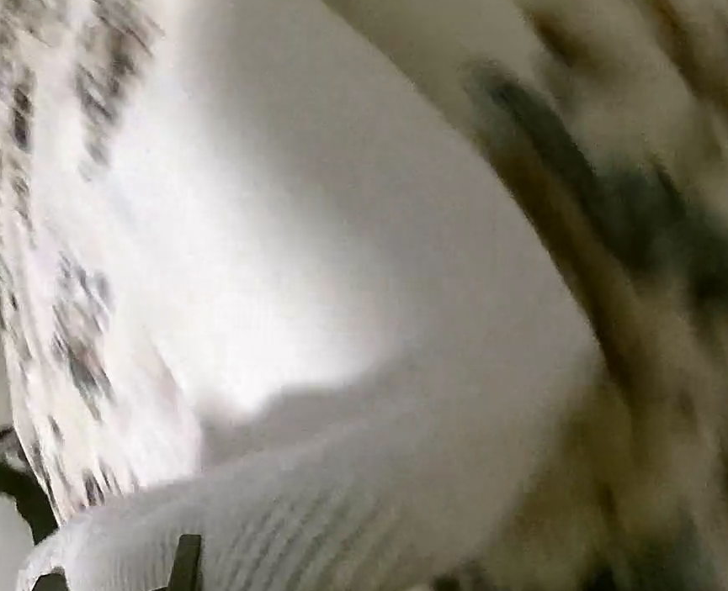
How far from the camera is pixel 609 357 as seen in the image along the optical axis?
0.554 feet

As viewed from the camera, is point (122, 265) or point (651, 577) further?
point (122, 265)

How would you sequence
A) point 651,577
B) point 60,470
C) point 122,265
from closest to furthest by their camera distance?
point 651,577 < point 122,265 < point 60,470

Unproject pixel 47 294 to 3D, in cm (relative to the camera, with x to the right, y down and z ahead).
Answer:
(-46.3, -1.9, 66.8)

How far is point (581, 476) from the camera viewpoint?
16.9 cm

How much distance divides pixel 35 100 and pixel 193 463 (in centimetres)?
73.3

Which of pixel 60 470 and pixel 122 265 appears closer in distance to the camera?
pixel 122 265

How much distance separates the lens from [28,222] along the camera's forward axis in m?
0.76

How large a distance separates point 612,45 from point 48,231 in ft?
2.40

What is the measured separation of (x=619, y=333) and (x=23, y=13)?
3.895 feet

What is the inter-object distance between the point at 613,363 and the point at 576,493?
0.05m

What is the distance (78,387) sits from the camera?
568 millimetres

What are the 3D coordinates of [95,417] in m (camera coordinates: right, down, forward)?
(-0.308, 0.135, 0.527)

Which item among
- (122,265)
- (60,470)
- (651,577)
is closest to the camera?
(651,577)

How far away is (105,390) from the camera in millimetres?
491

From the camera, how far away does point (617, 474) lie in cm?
16.2

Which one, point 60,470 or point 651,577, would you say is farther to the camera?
point 60,470

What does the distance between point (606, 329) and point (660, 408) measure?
3.4cm

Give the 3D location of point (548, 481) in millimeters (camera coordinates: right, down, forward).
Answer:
(71, 64, 176)

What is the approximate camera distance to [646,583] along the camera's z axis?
0.15m

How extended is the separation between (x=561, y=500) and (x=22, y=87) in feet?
3.54

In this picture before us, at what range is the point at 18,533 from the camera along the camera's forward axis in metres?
1.33

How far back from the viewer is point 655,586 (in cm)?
14.3
